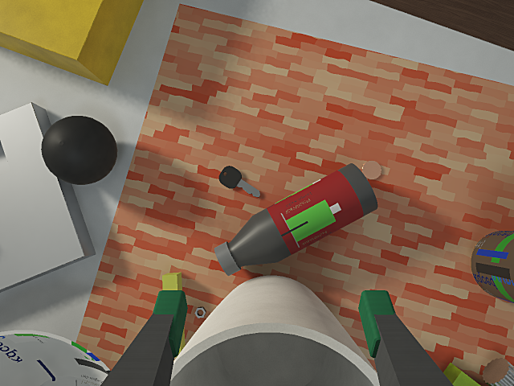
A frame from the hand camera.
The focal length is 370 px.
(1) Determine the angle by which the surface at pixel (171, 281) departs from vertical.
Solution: ~90°
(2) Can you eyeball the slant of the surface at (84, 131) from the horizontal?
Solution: ~39°
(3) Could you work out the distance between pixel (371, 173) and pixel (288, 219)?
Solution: ~4.3 inches
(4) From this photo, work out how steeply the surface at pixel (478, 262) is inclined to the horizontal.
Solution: ~90°
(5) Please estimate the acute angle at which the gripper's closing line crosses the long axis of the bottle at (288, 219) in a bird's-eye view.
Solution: ~28°
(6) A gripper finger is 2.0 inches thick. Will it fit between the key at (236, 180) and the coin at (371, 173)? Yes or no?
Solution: Yes
